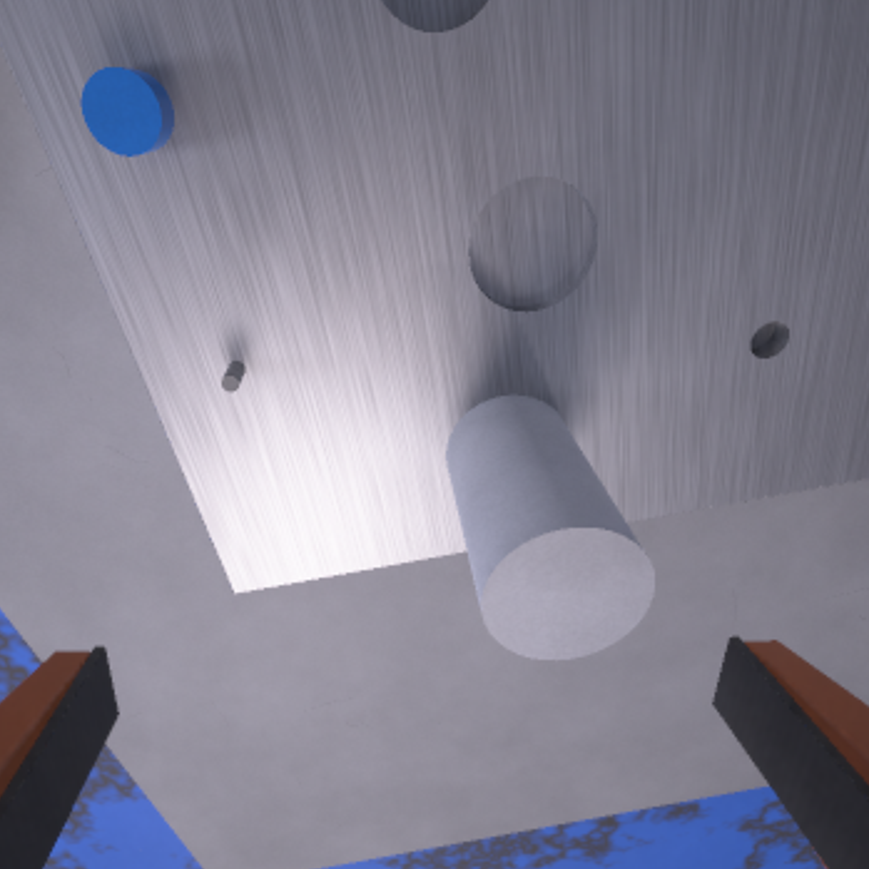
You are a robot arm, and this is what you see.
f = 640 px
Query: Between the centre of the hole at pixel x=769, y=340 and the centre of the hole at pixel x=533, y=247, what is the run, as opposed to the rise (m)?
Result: 0.06 metres
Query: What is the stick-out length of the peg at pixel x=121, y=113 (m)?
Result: 0.01 metres
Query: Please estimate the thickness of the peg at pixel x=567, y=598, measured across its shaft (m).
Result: 0.03 metres
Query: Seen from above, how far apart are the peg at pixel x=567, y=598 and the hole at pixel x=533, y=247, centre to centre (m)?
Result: 0.05 metres
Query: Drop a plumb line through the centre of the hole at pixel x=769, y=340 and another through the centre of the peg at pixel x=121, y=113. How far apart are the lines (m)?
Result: 0.15 metres
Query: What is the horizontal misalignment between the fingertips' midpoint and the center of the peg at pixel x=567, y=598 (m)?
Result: 0.03 metres
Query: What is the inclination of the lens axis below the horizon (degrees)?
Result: 63°
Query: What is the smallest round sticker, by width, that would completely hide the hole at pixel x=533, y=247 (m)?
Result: 0.03 metres
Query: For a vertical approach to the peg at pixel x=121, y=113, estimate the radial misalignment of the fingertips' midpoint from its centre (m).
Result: 0.08 metres
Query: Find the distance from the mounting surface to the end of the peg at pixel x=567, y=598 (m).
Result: 0.06 metres
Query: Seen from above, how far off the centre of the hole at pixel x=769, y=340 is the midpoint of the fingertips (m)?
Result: 0.09 metres
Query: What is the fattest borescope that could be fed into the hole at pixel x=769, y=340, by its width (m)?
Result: 0.01 metres
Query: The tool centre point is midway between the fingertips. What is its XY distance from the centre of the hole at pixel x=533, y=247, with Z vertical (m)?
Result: 0.05 metres
